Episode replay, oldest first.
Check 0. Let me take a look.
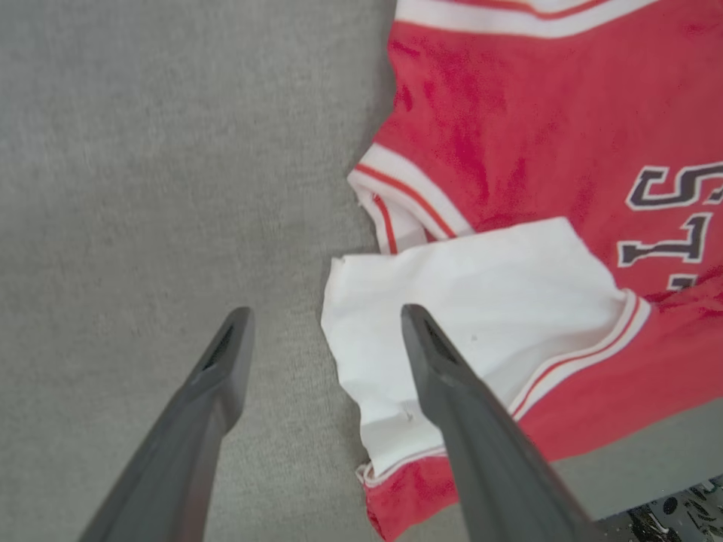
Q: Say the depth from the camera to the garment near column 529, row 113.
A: Roughly 172 mm
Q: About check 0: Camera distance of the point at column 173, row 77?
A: Roughly 152 mm
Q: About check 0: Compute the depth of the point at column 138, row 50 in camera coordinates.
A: Roughly 149 mm
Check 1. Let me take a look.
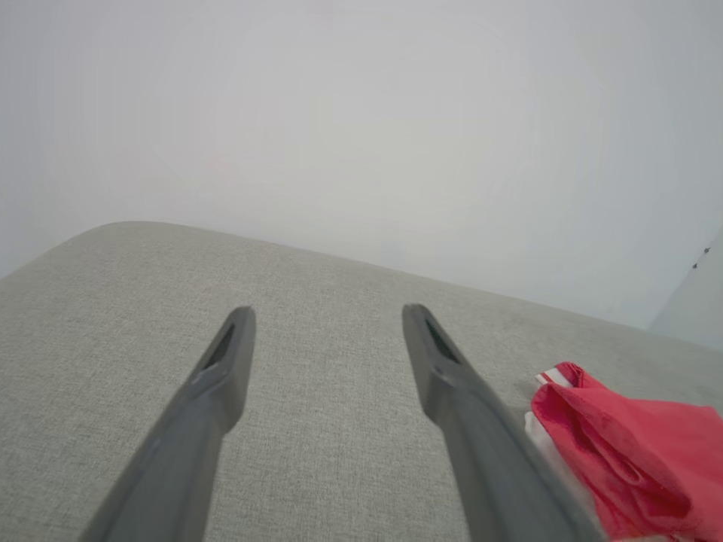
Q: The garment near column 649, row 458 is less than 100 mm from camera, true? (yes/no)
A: No
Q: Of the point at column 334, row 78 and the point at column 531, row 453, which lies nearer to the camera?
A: The point at column 531, row 453
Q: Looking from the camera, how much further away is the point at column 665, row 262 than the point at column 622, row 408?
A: Roughly 448 mm
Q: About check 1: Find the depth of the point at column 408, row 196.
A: Roughly 619 mm
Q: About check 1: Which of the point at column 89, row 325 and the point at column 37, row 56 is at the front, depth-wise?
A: The point at column 89, row 325
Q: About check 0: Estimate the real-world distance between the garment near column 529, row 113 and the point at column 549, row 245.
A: Roughly 61 mm
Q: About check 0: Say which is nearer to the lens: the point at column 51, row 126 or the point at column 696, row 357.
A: The point at column 51, row 126
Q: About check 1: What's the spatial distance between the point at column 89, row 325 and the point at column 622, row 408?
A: Roughly 386 mm
